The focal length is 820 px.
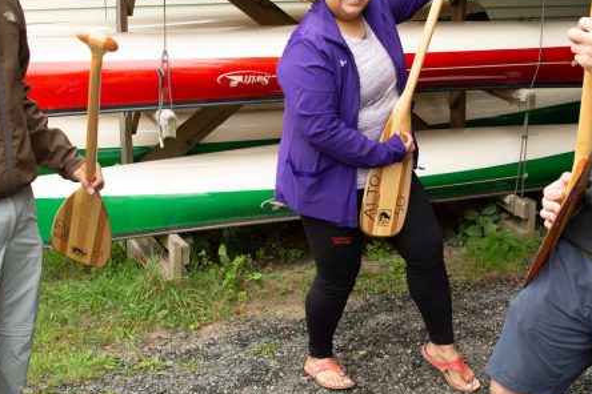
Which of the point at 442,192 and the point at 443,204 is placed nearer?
the point at 442,192

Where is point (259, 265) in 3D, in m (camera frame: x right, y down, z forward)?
(-0.22, 0.41, 4.89)

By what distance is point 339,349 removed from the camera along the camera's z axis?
3824 mm

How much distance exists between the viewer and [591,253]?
2133 millimetres

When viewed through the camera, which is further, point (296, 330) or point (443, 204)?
point (443, 204)

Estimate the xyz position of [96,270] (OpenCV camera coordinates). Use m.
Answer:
(-1.09, 0.40, 4.52)

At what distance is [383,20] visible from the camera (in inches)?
129

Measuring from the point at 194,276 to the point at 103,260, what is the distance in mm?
1351

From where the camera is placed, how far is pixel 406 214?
10.6 feet

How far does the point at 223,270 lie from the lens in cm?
455

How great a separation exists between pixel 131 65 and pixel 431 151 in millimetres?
1911

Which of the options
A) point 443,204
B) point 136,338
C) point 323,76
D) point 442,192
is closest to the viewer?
point 323,76

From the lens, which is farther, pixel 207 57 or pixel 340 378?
pixel 207 57

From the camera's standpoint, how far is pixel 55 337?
12.7 ft

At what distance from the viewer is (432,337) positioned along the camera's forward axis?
11.5ft

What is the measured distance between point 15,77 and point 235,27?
2.94 meters

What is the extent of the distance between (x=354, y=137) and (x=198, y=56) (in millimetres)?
1721

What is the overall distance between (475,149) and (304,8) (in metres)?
2.27

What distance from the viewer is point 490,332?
403cm

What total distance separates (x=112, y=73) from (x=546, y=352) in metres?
2.84

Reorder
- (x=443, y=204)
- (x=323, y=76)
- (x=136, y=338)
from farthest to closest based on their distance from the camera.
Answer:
(x=443, y=204)
(x=136, y=338)
(x=323, y=76)

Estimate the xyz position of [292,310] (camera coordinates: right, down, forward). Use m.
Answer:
(-0.02, 0.59, 4.26)

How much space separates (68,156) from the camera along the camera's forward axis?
9.08 feet
